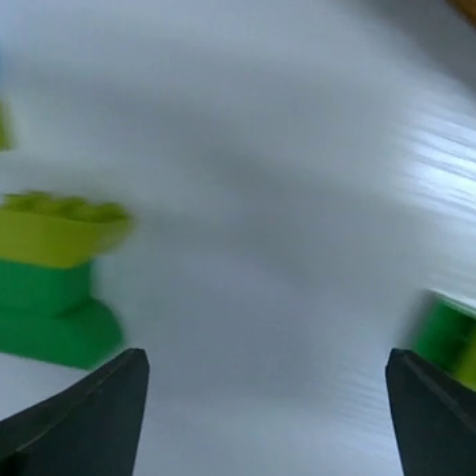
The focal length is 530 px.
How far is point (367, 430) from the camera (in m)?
0.222
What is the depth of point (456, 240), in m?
0.199
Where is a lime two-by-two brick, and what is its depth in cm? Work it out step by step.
Pixel: (45, 240)
Edges: (48, 362), (60, 197)
Span in the image = sqrt((60 - 48)^2 + (362 - 197)^2) = 165 px
Real span: about 6.3 cm
Distance from the camera = focal length * real span / span in the image = 530 * 6.3 / 165 = 20.2 cm
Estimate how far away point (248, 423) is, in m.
0.230
